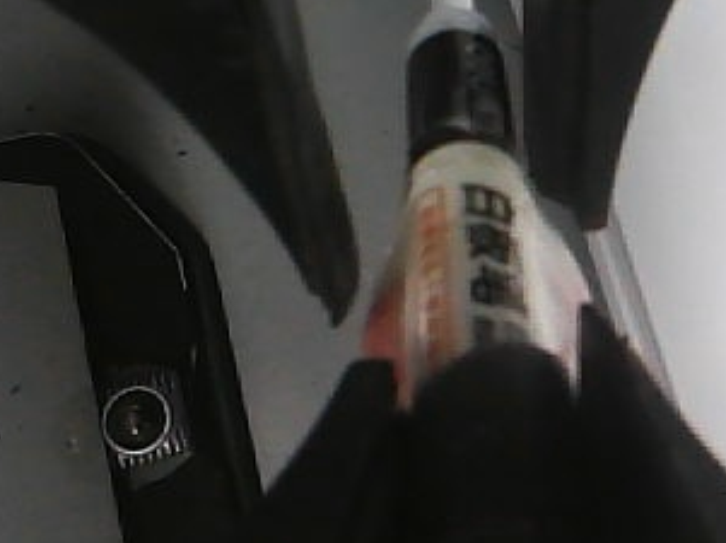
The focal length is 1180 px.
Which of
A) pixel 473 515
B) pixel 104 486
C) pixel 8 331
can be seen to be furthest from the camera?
pixel 104 486

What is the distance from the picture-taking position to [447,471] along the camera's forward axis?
9.3cm

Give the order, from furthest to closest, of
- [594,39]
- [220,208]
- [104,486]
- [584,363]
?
[220,208] > [104,486] > [594,39] > [584,363]

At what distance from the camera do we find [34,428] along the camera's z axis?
810mm

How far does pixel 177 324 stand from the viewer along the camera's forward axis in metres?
1.003

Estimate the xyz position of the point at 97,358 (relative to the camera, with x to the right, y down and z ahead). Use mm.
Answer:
(-201, 64, 951)

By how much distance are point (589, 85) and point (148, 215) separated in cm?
89.7

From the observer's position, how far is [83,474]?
85.9 centimetres

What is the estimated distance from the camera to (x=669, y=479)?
87 mm

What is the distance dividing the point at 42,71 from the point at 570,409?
110.7 cm

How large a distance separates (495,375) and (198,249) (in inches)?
39.21

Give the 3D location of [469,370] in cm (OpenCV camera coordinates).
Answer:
(1.0, 0.9, 10.9)

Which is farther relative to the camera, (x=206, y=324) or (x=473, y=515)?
(x=206, y=324)

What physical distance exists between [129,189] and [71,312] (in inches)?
6.45

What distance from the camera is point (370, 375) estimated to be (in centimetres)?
11.9

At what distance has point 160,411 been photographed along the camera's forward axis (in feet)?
3.033

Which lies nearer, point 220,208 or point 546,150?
point 546,150

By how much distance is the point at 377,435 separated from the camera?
101mm

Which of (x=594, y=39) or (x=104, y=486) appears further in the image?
(x=104, y=486)

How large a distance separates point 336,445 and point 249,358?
1.013 m

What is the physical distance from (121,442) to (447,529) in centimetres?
85.2

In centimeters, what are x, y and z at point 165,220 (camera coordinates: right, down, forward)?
(-17.1, -4.5, 105.7)

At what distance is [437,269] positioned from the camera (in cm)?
13.7
